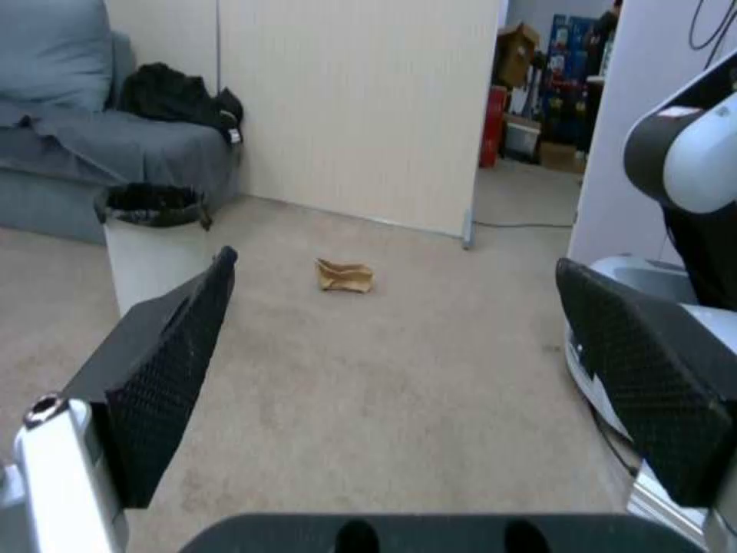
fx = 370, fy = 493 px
Operator: Is the camera more than 0.81 m away from the spot at pixel (442, 167)?
Robot: Yes
Operator: Would you say the spot at pixel (622, 225) sits under 1 m away from the camera?
Robot: No
Operator: Next, the distance between the spot at pixel (348, 127) and the spot at pixel (37, 259).
Robot: 1.27 m
